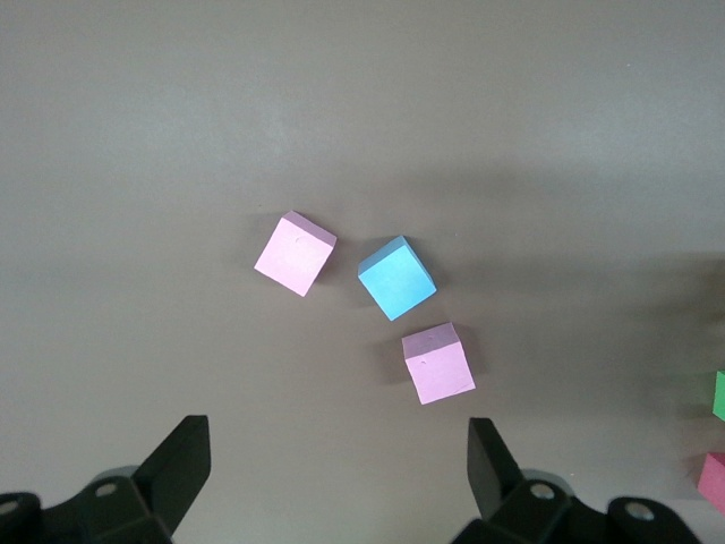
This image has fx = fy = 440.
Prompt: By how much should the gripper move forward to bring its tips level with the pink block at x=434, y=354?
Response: around 31.1cm

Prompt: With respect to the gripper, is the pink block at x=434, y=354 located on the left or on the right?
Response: right

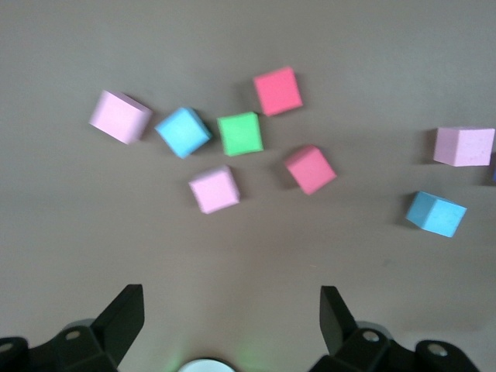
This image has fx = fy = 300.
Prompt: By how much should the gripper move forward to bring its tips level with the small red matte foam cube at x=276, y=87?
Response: around 33.3cm

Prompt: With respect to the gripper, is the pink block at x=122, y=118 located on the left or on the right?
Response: left

